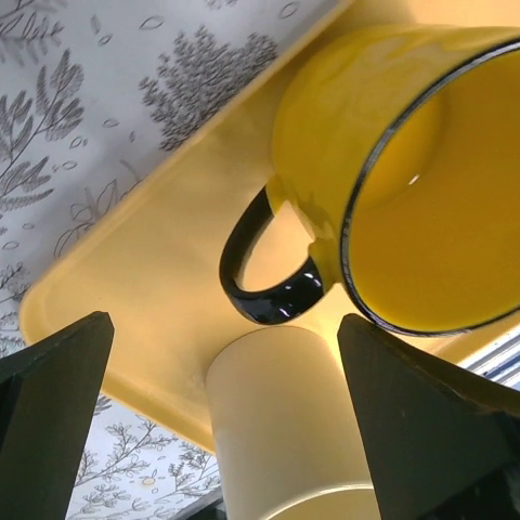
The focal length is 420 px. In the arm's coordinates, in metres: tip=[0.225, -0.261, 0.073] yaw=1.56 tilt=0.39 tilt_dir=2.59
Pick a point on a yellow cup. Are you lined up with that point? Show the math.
Yellow cup: at (428, 184)
Spot straight below the gripper: (199, 240)
Error right in the picture ≈ 0.099 m
Error up in the picture ≈ 0.029 m
Picture right, in the arm's axes = (cos(yaw), sin(yaw)) = (cos(1.56), sin(1.56)) = (0.011, 1.000)
Picture up, in the arm's axes = (-sin(yaw), cos(yaw)) = (-1.000, 0.011)
Move = error right × picture right + error up × picture up = 0.099 × (0.011, 1.000) + 0.029 × (-1.000, 0.011) = (-0.028, 0.099) m
Goal = tip + move = (0.225, -0.261) + (-0.028, 0.099) = (0.197, -0.162) m
Distance to move = √((-0.028)² + 0.099²) = 0.103 m
Lined up (within 0.02 m)? 0.103 ≥ 0.02, so no
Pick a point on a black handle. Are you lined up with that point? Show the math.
Black handle: at (269, 270)
Spot straight below the gripper: (199, 240)
Error right in the picture ≈ 0.036 m
Error up in the picture ≈ -0.022 m
Picture right, in the arm's axes = (cos(yaw), sin(yaw)) = (cos(1.56), sin(1.56)) = (0.011, 1.000)
Picture up, in the arm's axes = (-sin(yaw), cos(yaw)) = (-1.000, 0.011)
Move = error right × picture right + error up × picture up = 0.036 × (0.011, 1.000) + (-0.022) × (-1.000, 0.011) = (0.022, 0.036) m
Goal = tip + move = (0.225, -0.261) + (0.022, 0.036) = (0.247, -0.225) m
Distance to move = √(0.022² + 0.036²) = 0.042 m
Lined up (within 0.02 m)? 0.042 ≥ 0.02, so no
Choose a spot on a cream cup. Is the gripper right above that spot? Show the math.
Cream cup: at (287, 421)
Spot straight below the gripper: (199, 240)
Error right in the picture ≈ 0.029 m
Error up in the picture ≈ -0.064 m
Picture right, in the arm's axes = (cos(yaw), sin(yaw)) = (cos(1.56), sin(1.56)) = (0.011, 1.000)
Picture up, in the arm's axes = (-sin(yaw), cos(yaw)) = (-1.000, 0.011)
Move = error right × picture right + error up × picture up = 0.029 × (0.011, 1.000) + (-0.064) × (-1.000, 0.011) = (0.064, 0.028) m
Goal = tip + move = (0.225, -0.261) + (0.064, 0.028) = (0.289, -0.233) m
Distance to move = √(0.064² + 0.028²) = 0.070 m
Lined up (within 0.02 m)? 0.070 ≥ 0.02, so no
